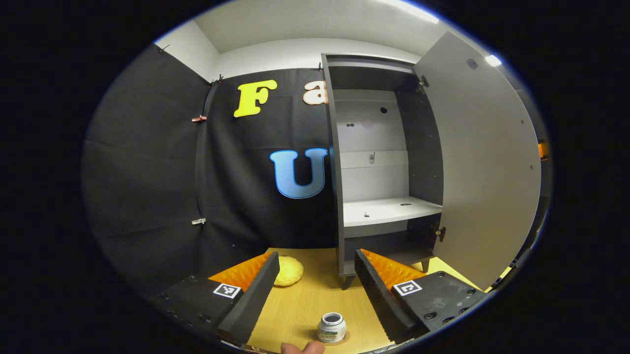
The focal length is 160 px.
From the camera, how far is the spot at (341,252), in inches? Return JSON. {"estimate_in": 16.3}
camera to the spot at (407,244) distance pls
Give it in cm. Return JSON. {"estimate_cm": 52.8}
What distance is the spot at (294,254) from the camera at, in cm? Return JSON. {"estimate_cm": 81.1}
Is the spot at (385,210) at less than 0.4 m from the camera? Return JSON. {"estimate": false}
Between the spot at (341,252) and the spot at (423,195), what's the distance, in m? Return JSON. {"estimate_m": 0.439}
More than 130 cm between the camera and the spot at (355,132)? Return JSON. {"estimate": false}
